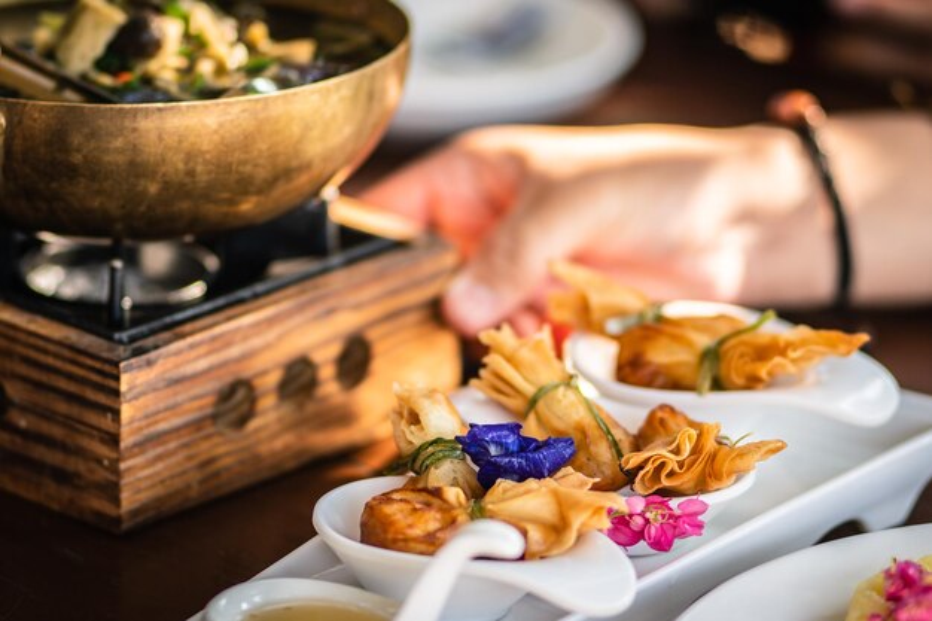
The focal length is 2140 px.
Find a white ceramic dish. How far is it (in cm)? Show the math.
Position in the image: (809, 393)
Edges: (570, 358), (898, 396)
Size in pixels = sqrt((898 - 570)^2 + (396 - 358)^2) = 330 px
Physical size: about 11.2 cm
Depth = focal length * physical size / size in pixels = 2140 * 11.2 / 330 = 72.6 cm
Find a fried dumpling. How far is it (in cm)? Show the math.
Position in the image: (505, 501)
Edges: (359, 524), (624, 504)
Size in pixels = sqrt((624 - 359)^2 + (524 - 504)^2) = 266 px
Physical size: about 7.7 cm
Depth = focal length * physical size / size in pixels = 2140 * 7.7 / 266 = 61.9 cm
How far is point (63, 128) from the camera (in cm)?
66.4
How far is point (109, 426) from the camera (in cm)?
70.1
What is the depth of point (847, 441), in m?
0.761
